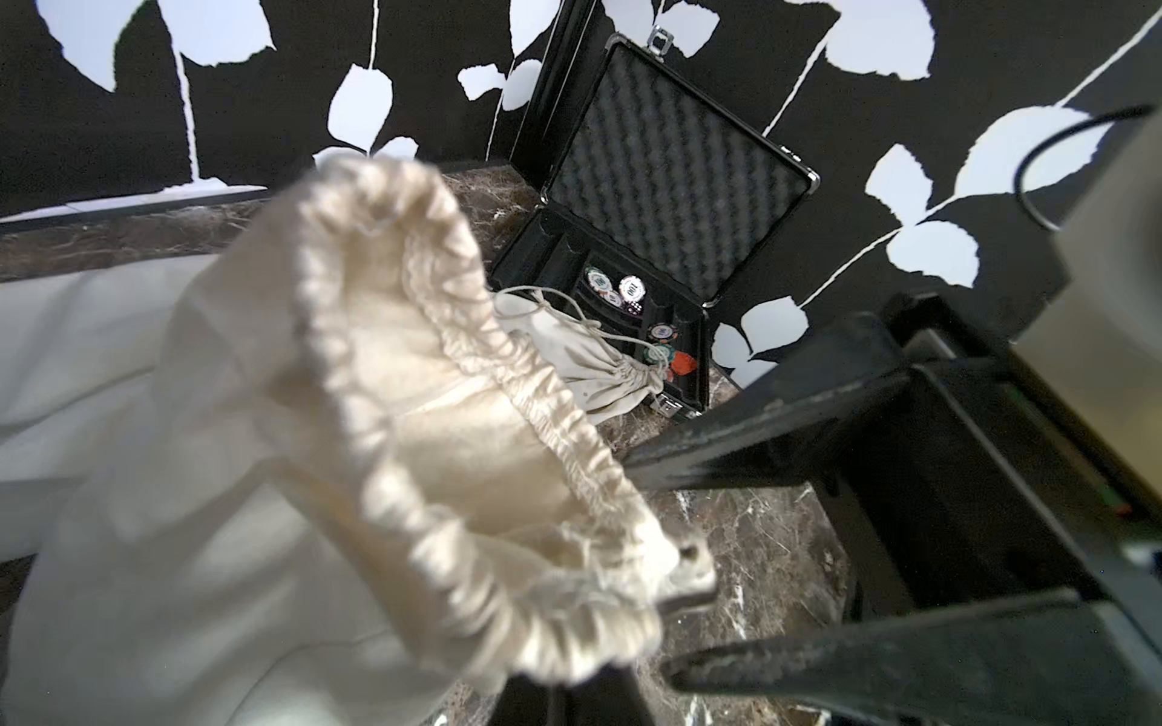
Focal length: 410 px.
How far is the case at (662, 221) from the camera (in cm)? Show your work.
Real size ≈ 30.3 cm
Edge pixels: (553, 165), (744, 264)
Size in pixels = √((744 - 553)² + (264 - 165)²) = 215 px
Depth = focal length × real size / size in pixels = 410 × 30.3 / 215 = 57.8 cm
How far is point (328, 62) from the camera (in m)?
0.420
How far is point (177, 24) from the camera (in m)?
0.322
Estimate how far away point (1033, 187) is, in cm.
41.4
